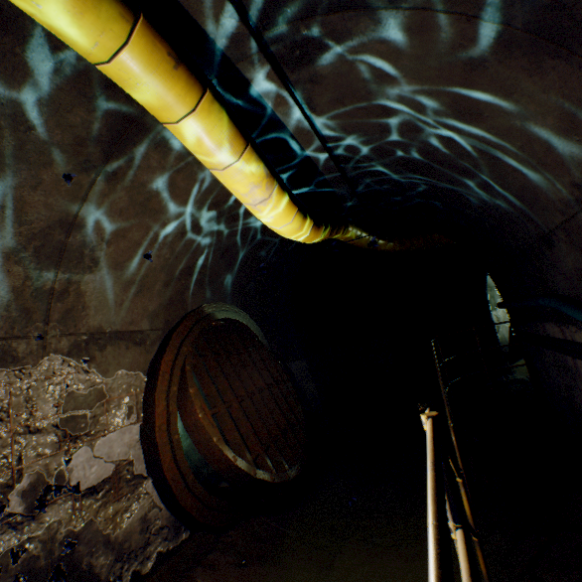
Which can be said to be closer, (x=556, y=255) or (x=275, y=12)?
(x=275, y=12)

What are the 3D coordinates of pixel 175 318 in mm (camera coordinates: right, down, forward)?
(-1570, 360, 4358)

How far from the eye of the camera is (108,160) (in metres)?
2.76

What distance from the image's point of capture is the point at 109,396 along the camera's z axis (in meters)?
3.42

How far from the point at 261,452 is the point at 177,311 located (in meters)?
2.18

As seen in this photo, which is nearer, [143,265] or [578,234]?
[578,234]

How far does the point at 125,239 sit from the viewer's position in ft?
11.1

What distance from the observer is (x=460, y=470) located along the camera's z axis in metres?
3.11

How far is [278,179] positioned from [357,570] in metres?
4.48

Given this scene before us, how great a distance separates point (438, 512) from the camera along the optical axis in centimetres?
83

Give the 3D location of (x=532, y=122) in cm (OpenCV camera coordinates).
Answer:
(157, -110, 201)

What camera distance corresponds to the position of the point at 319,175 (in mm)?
4059

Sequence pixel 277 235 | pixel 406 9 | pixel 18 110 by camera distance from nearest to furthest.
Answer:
1. pixel 406 9
2. pixel 18 110
3. pixel 277 235

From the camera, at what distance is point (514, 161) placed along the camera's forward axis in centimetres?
250

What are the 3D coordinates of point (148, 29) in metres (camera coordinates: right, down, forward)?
(-0.74, -1.36, 1.63)

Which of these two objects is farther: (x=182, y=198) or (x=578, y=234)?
(x=182, y=198)

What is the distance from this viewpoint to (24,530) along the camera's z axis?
2590 millimetres

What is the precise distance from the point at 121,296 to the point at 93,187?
1234mm

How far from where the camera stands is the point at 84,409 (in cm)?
317

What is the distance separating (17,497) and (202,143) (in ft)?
10.1

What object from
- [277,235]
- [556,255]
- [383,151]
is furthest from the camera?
[277,235]

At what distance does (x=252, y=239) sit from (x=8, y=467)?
3.78m

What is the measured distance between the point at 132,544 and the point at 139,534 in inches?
3.9
